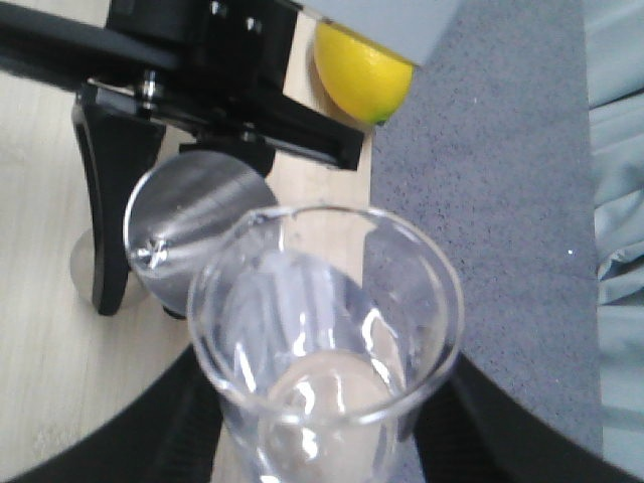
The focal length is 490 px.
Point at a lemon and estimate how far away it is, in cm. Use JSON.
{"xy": [365, 77], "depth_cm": 31.2}
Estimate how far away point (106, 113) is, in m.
0.152
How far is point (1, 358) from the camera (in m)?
0.235
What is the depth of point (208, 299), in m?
0.097
